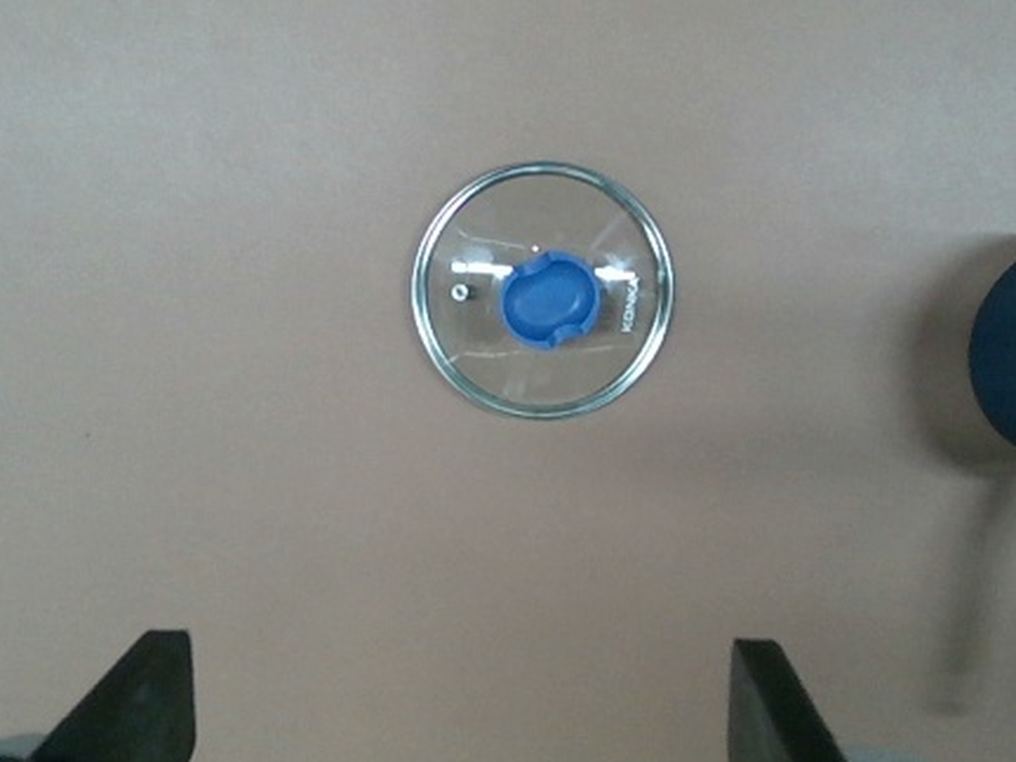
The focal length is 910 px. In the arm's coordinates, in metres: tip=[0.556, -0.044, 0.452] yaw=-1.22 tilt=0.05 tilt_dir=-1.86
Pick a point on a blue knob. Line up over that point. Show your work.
Blue knob: at (551, 295)
Where the gripper would land: (477, 358)
Error right in the picture ≈ 0.047 m
Error up in the picture ≈ 0.045 m
Picture right, in the arm's axes = (cos(yaw), sin(yaw)) = (cos(-1.22), sin(-1.22)) = (0.344, -0.939)
Picture up, in the arm's axes = (-sin(yaw), cos(yaw)) = (0.939, 0.344)
Move = error right * picture right + error up * picture up = 0.047 * (0.344, -0.939) + 0.045 * (0.939, 0.344) = (0.058, -0.029) m
New position = tip + move = (0.556, -0.044) + (0.058, -0.029) = (0.614, -0.073) m
Length of the move = sqrt(0.058^2 + (-0.029)^2) = 0.065 m
Lined up to begin with (within 0.02 m)? 0.065 >= 0.02, so no
